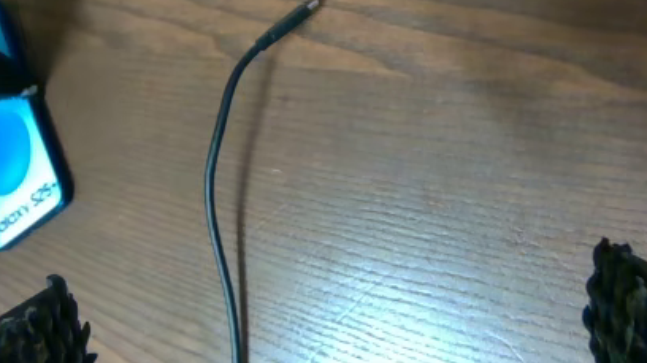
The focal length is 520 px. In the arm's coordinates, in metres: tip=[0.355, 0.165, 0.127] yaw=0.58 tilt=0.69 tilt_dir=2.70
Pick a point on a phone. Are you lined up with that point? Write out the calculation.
Phone: pixel (13, 157)
Spot straight below the gripper: (445, 255)
Offset right in the image ≈ -0.254 m
Offset up in the image ≈ 0.047 m
Image right, in the arm's axes = (cos(yaw), sin(yaw)) = (cos(0.58), sin(0.58)) = (0.836, 0.548)
Image up, in the arm's axes = (-sin(yaw), cos(yaw)) = (-0.548, 0.836)
Move = offset right × image right + offset up × image up = -0.254 × (0.836, 0.548) + 0.047 × (-0.548, 0.836) = (-0.238, -0.100) m
Goal = tip + move = (0.355, 0.165) + (-0.238, -0.100) = (0.117, 0.065) m
Distance to move = √((-0.238)² + (-0.100)²) = 0.258 m
Lined up (within 0.02 m)? 0.258 ≥ 0.02, so no
